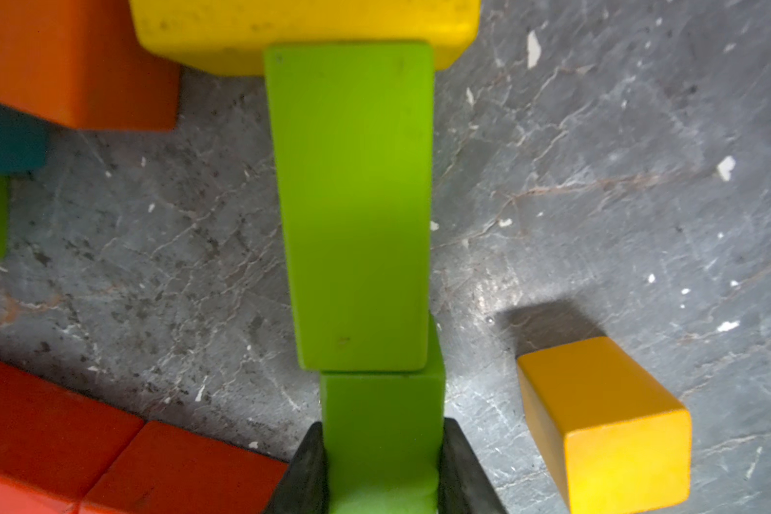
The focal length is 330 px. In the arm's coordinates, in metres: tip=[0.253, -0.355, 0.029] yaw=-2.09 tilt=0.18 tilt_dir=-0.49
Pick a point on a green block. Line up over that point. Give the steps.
Green block: at (386, 464)
Spot straight below the gripper: (384, 446)
Gap right in the image ≈ 0.000 m
Gap up in the image ≈ 0.007 m (as if seen from straight overhead; perspective puts the point's pixel below the landing spot)
Image right, in the arm's axes = (cos(yaw), sin(yaw)) = (cos(-2.09), sin(-2.09)) = (-0.496, -0.868)
Image up, in the arm's axes = (-sin(yaw), cos(yaw)) = (0.868, -0.496)
Move = gap right · image right + gap up · image up = 0.000 · (-0.496, -0.868) + 0.007 · (0.868, -0.496) = (0.006, -0.003) m
New position = tip + move = (0.253, -0.355) + (0.006, -0.003) = (0.259, -0.358) m
Distance to move = √(0.006² + (-0.003)²) = 0.007 m
Already lined up (within 0.02 m)? 0.007 < 0.02, so yes
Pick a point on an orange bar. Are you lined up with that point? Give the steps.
Orange bar: at (31, 44)
Spot straight below the gripper: (384, 446)
Gap right in the image ≈ -0.059 m
Gap up in the image ≈ 0.093 m
Image right, in the arm's axes = (cos(yaw), sin(yaw)) = (cos(-2.09), sin(-2.09)) = (-0.496, -0.868)
Image up, in the arm's axes = (-sin(yaw), cos(yaw)) = (0.868, -0.496)
Move = gap right · image right + gap up · image up = -0.059 · (-0.496, -0.868) + 0.093 · (0.868, -0.496) = (0.110, 0.005) m
New position = tip + move = (0.253, -0.355) + (0.110, 0.005) = (0.363, -0.350) m
Distance to move = √(0.110² + 0.005²) = 0.110 m
Lined up (within 0.02 m)? 0.110 ≥ 0.02, so no
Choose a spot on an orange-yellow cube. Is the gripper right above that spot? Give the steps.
Orange-yellow cube: at (607, 422)
Spot straight below the gripper: (384, 446)
Gap right in the image ≈ 0.052 m
Gap up in the image ≈ 0.019 m
Image right, in the arm's axes = (cos(yaw), sin(yaw)) = (cos(-2.09), sin(-2.09)) = (-0.496, -0.868)
Image up, in the arm's axes = (-sin(yaw), cos(yaw)) = (0.868, -0.496)
Move = gap right · image right + gap up · image up = 0.052 · (-0.496, -0.868) + 0.019 · (0.868, -0.496) = (-0.009, -0.055) m
New position = tip + move = (0.253, -0.355) + (-0.009, -0.055) = (0.244, -0.410) m
Distance to move = √((-0.009)² + (-0.055)²) = 0.056 m
Lined up (within 0.02 m)? 0.056 ≥ 0.02, so no
